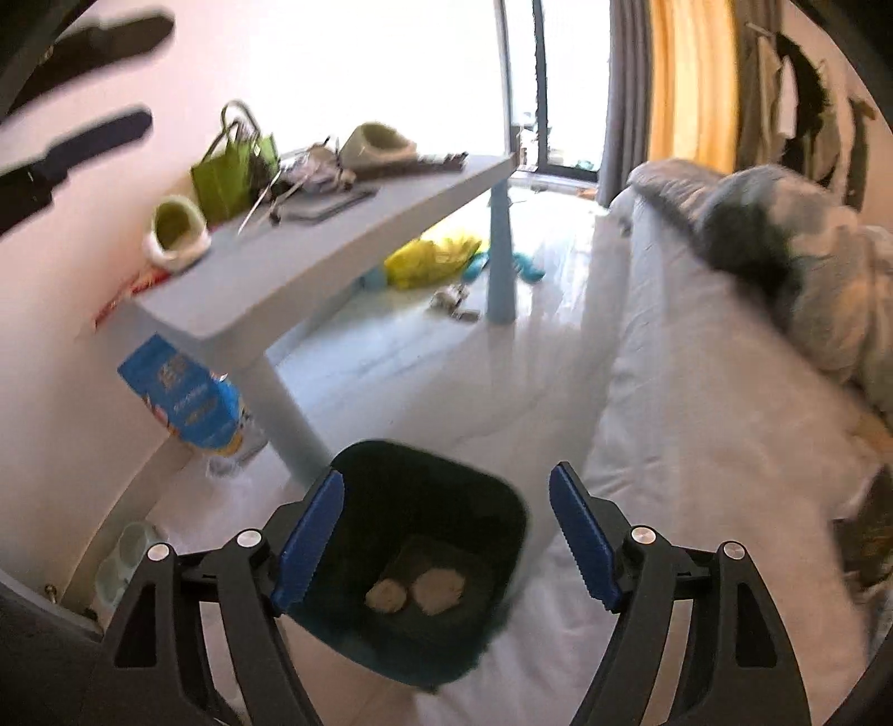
What does the yellow bag @ x=419, y=263 measure across? Roughly is fine. -> 6 inches.
Is the yellow bag @ x=419, y=263 or the green bag @ x=221, y=180 the nearer one? -> The green bag.
